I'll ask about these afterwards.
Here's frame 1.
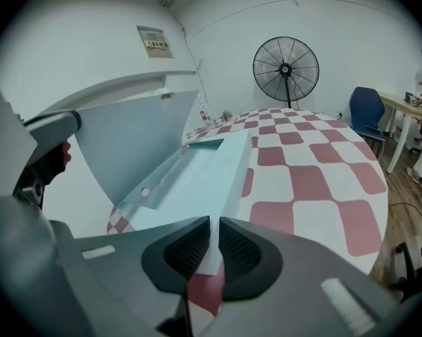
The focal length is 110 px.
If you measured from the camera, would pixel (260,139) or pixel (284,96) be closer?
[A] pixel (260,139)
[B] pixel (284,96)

A

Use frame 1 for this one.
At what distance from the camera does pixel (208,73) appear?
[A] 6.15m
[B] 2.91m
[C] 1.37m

C

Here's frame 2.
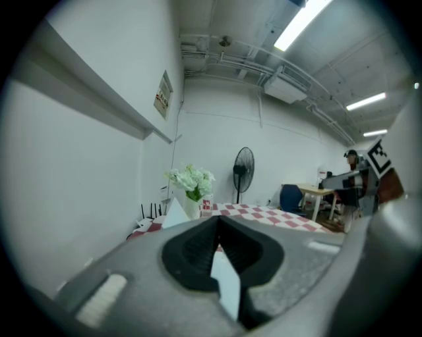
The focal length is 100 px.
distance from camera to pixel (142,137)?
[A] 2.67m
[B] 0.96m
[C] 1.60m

B

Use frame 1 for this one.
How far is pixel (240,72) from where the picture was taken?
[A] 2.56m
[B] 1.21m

B

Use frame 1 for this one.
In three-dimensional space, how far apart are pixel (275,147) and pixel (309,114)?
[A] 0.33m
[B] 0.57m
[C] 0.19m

A

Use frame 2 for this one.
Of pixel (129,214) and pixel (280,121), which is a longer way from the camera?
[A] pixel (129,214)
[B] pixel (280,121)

B

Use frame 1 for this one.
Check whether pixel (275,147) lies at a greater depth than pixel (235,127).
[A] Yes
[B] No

B

